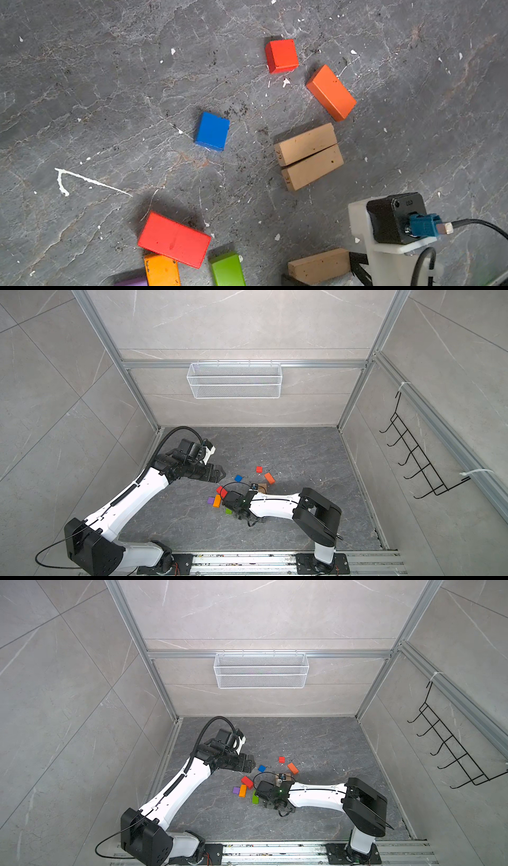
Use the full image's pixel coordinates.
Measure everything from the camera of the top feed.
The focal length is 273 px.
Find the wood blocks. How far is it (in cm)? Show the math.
Pixel: (173, 239)
Edge pixels: (144, 228), (206, 253)
Span in pixels = √((206 - 144)² + (253 - 228)²) = 67 px
Real span ≈ 6.1 cm
Depth = focal length × real span / span in pixels = 273 × 6.1 / 67 = 24.9 cm
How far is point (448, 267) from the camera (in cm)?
39.1
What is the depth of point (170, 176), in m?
0.276
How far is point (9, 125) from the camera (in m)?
0.236
